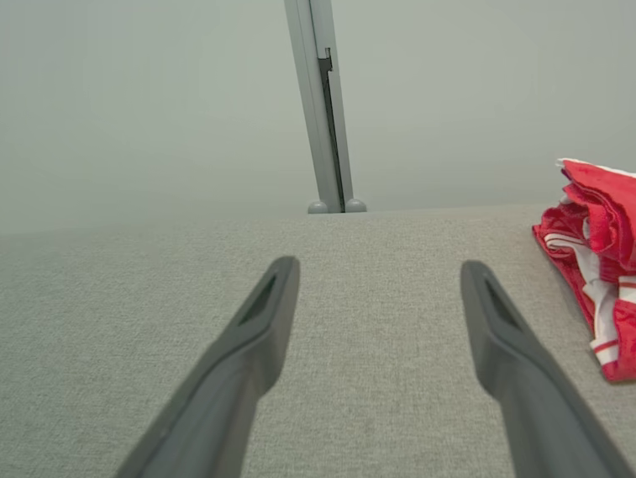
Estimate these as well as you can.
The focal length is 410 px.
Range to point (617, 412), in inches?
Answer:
7.8 inches
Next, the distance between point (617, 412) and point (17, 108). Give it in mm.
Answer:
977 millimetres
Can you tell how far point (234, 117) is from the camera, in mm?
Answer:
728 millimetres
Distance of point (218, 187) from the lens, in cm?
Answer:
80.5 centimetres
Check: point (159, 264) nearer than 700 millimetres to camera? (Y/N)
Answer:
Y
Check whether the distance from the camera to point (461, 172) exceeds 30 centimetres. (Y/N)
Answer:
Y
